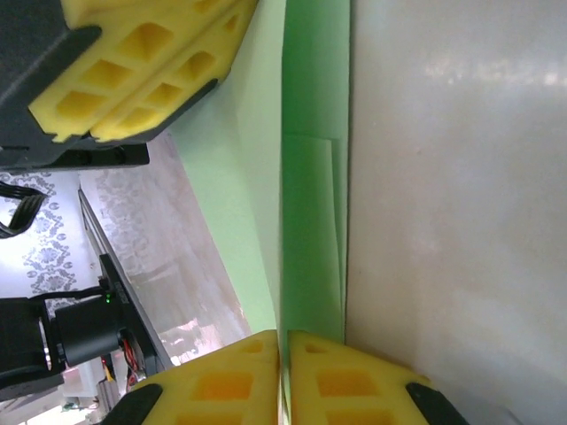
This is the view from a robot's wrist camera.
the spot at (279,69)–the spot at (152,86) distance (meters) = 0.03
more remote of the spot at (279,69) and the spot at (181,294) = spot at (181,294)
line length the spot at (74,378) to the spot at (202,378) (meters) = 0.82
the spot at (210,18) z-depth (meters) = 0.07
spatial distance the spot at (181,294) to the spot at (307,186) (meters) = 0.14
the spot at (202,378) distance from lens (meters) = 0.07
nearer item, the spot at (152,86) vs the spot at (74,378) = spot at (152,86)
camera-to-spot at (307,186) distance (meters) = 0.08
